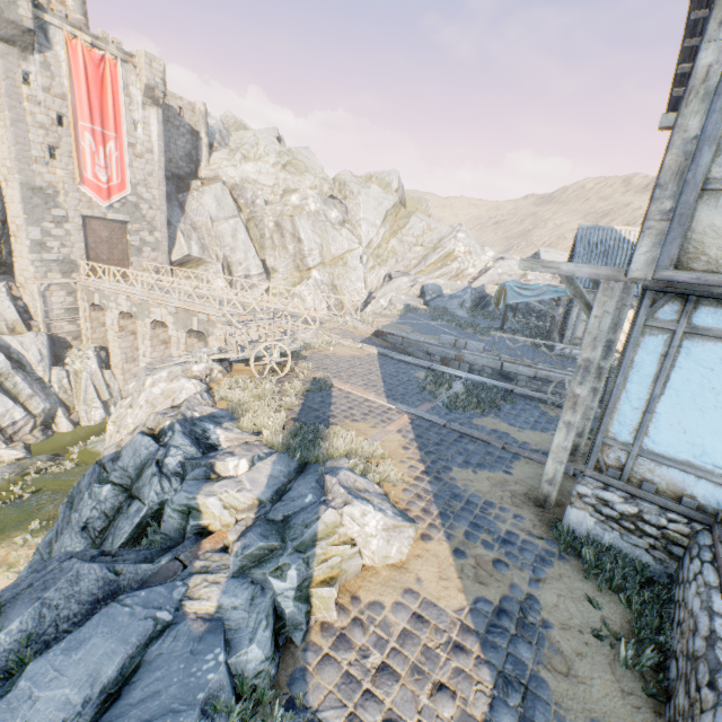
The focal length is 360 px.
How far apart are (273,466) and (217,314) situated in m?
14.6

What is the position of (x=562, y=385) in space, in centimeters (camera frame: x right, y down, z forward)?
(835, 101, 1496)

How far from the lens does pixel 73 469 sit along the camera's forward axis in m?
16.8

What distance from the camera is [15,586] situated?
4.05 metres

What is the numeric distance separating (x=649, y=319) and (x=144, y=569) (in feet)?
23.4

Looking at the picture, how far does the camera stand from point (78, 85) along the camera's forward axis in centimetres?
2117

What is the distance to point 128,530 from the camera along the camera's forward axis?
5832 mm

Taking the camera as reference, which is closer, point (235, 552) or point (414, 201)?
point (235, 552)

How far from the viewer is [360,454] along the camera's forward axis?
23.1 feet

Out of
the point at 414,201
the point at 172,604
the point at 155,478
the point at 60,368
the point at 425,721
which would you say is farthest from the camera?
the point at 414,201

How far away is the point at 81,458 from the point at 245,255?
21648 millimetres

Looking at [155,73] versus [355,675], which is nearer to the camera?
[355,675]

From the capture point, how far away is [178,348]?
21031mm

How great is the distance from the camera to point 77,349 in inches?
938

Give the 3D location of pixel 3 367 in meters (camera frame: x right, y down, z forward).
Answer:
(-19.16, 0.33, 19.38)

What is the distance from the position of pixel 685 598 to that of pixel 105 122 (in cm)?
3268

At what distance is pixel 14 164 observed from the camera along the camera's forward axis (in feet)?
64.7

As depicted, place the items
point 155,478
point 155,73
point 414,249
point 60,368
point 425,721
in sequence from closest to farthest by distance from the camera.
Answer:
point 425,721 < point 155,478 < point 60,368 < point 155,73 < point 414,249

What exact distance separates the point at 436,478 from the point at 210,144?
38122 mm

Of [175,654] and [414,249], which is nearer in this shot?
[175,654]

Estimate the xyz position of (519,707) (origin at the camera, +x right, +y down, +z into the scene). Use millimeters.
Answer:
(1504, 3292, 3426)

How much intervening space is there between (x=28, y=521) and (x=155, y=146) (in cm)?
2512

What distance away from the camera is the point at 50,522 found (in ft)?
43.9
